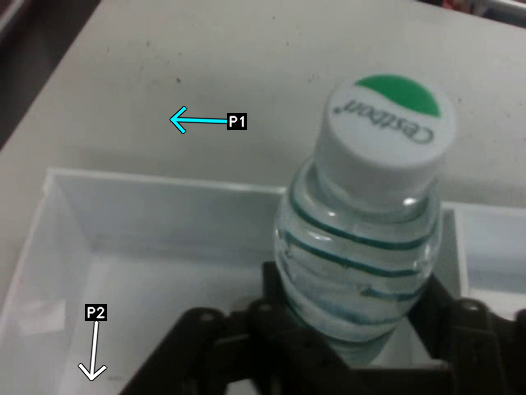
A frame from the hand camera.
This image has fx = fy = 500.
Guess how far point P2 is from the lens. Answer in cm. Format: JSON {"result_cm": 27.3}
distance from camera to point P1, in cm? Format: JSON {"result_cm": 35.5}
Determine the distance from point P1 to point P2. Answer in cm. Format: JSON {"result_cm": 17.7}
